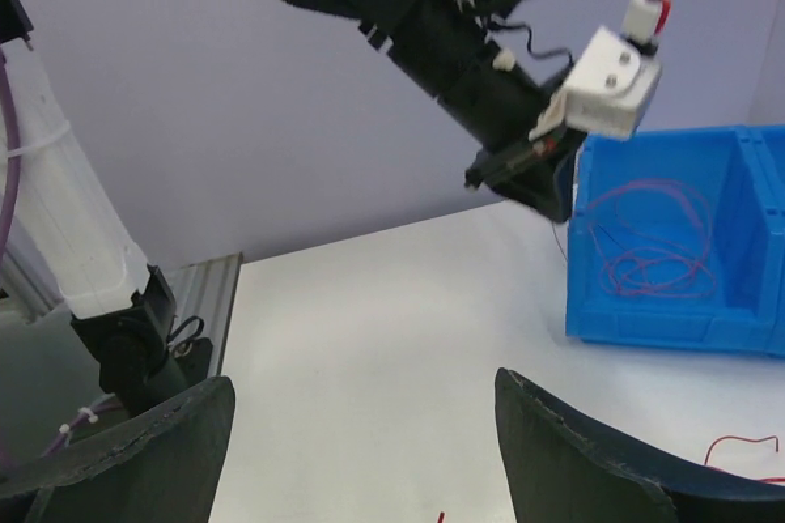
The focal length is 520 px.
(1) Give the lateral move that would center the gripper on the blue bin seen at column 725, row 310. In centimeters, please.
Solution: 27.7 centimeters to the right.
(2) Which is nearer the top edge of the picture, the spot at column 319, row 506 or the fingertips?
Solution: The fingertips.
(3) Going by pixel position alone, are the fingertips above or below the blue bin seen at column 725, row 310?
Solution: Below.
